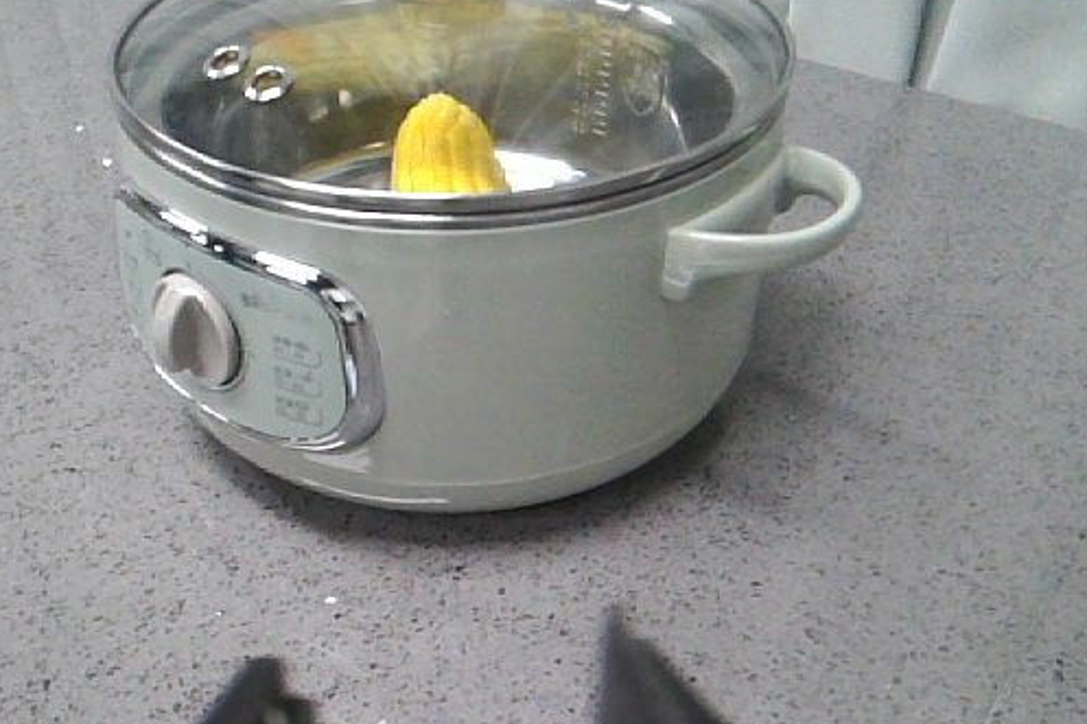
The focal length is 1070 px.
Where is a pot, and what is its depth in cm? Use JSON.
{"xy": [414, 351], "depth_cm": 32.7}
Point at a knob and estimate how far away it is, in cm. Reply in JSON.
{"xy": [195, 340], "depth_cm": 34.9}
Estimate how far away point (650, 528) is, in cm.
40.2
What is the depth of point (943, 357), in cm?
47.4
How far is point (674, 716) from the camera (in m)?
0.095
